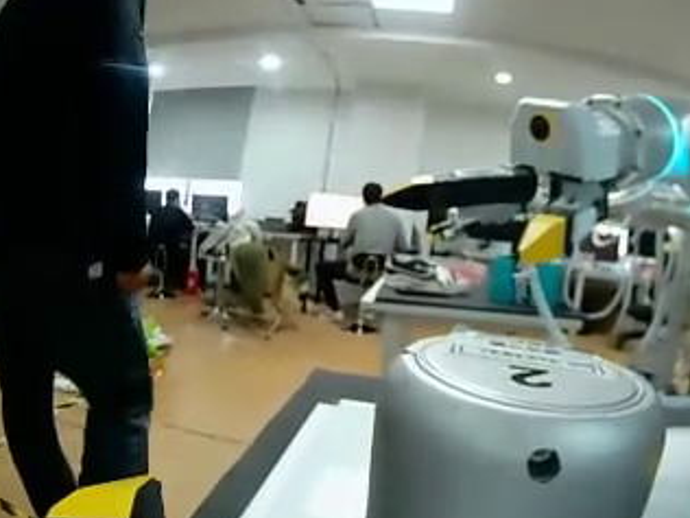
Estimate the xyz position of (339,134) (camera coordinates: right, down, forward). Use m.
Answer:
(-0.089, -1.327, 4.844)

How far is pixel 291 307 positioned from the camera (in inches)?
169.89

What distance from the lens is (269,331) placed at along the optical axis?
377.6 centimetres

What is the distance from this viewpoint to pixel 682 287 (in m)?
1.75

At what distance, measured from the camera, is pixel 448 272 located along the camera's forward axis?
163.4 cm

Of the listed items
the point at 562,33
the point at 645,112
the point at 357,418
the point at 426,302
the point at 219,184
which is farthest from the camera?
the point at 219,184

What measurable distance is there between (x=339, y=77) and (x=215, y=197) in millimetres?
1896

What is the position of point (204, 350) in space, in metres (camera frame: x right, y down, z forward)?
(-1.006, 0.620, 3.109)

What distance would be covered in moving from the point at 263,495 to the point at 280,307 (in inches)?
143.23

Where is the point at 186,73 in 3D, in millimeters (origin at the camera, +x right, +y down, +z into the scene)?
(-1907, -2125, 4853)

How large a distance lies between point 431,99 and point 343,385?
178.11 inches

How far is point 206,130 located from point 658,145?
5278 mm

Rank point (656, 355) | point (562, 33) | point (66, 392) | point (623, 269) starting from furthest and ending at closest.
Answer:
point (623, 269) > point (562, 33) > point (66, 392) > point (656, 355)

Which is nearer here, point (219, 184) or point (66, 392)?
point (66, 392)

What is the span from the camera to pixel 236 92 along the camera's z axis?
16.425 ft

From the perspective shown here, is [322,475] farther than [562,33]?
No

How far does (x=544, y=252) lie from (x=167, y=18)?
4297 mm

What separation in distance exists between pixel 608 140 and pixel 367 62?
4.28m

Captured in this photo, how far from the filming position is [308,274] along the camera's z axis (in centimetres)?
480.1

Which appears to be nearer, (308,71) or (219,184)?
(308,71)

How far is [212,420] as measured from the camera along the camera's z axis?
2.06m

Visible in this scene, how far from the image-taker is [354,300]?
4202 millimetres

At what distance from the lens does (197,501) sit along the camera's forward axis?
1.42 m
